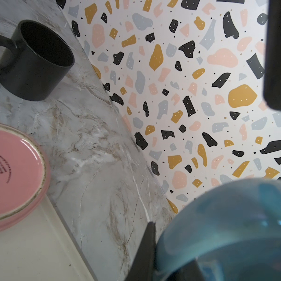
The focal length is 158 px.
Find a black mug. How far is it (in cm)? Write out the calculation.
Position in the image: (38, 61)
Opposite edges: (0, 83), (38, 23)
Size in the image = √((38 − 0)² + (83 − 23)²) = 71 px
Actual size ≈ 11.3 cm
Depth = focal length × actual size ÷ size in the image = 158 × 11.3 ÷ 71 = 25.1 cm
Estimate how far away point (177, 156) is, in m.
0.51
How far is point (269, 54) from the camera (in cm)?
4.9
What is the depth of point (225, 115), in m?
0.43
